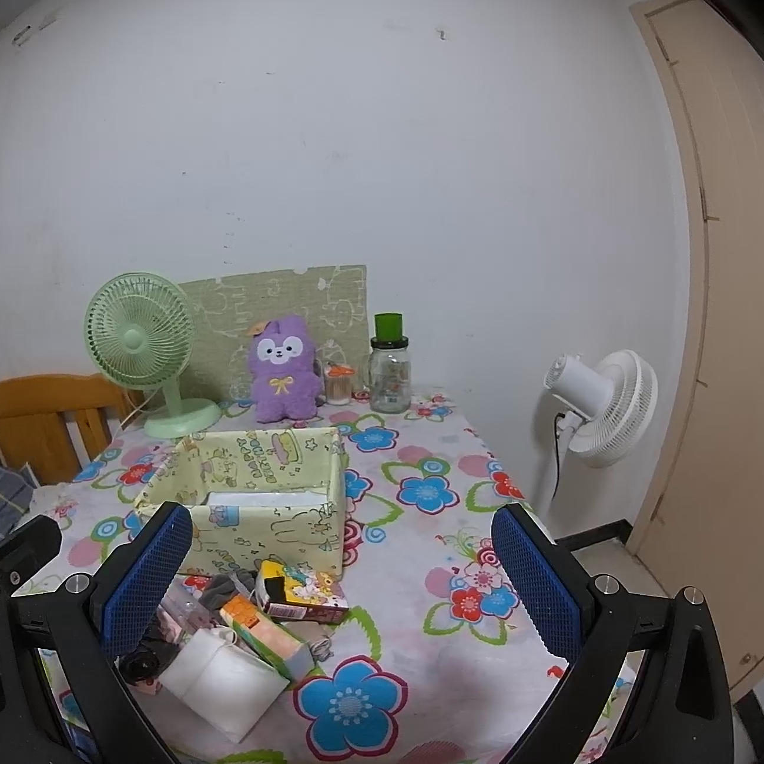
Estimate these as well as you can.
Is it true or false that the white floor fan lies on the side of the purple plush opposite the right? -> false
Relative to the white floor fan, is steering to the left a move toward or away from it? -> away from
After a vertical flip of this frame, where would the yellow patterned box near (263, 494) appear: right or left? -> left
